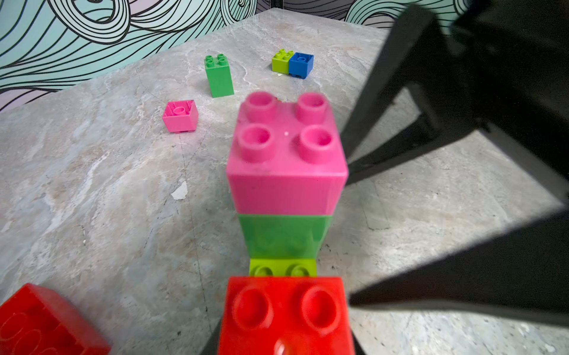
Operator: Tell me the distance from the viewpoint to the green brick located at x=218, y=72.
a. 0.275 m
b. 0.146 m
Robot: a
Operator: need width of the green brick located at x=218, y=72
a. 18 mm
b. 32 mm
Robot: b
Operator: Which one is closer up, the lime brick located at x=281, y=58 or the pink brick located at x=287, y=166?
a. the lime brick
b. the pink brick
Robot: b
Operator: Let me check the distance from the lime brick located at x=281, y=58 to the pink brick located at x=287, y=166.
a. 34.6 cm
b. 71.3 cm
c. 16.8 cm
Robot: a
